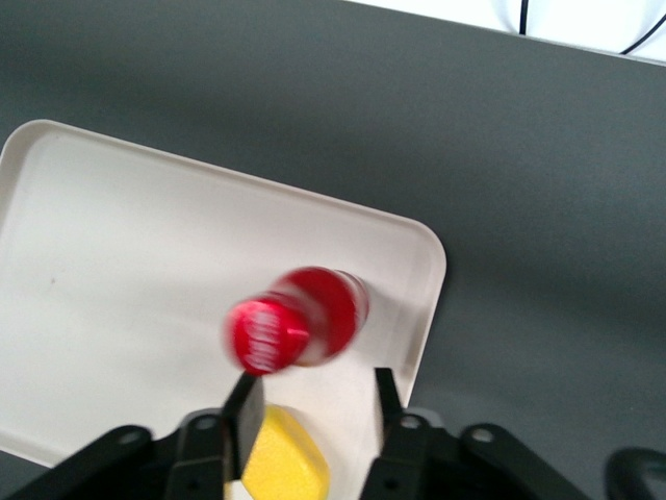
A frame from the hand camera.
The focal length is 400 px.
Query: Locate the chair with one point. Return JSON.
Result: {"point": null}
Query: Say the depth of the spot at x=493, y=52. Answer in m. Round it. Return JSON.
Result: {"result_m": 0.31}
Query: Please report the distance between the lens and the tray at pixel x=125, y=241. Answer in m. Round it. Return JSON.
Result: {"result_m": 0.32}
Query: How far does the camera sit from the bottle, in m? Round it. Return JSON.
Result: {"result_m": 0.15}
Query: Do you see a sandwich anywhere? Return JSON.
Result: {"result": false}
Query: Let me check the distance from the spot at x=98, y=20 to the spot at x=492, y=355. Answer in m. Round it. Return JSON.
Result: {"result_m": 0.42}
